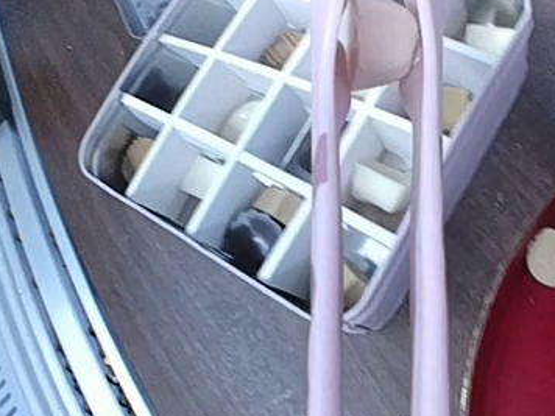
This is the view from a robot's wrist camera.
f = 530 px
[request] Which is closest to the camera between the surface at (332, 33) and the surface at (108, 239)?
[reply] surface at (332, 33)
[request] Depth of the surface at (175, 352) from the viewer (cm)? Digits only.
[reply] 28.8
[request] Camera distance of the surface at (94, 28) (cm)? Digits only.
[reply] 39.5
[request] At what distance from the camera does the surface at (72, 69) appear (cm)? Digits only.
[reply] 39.1
[request] Give the depth of the surface at (351, 134) relative to the camera. (Unit: cm) Digits only.
[reply] 22.8
[request] Give the depth of the surface at (139, 198) relative to the camera. (Unit: cm) Digits only.
[reply] 26.9
